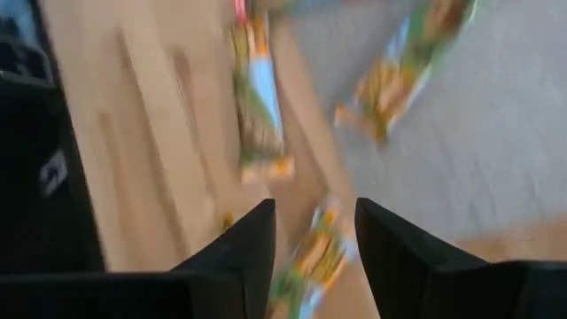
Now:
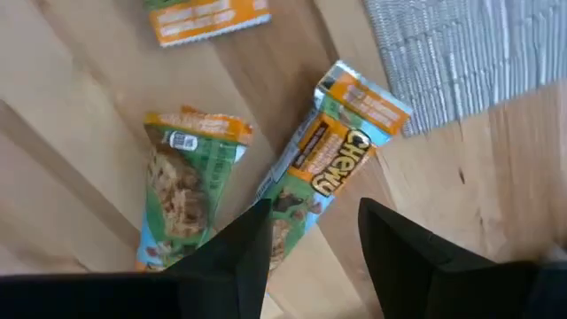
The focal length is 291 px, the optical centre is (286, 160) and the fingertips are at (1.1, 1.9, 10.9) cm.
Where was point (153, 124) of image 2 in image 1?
[228, 219]
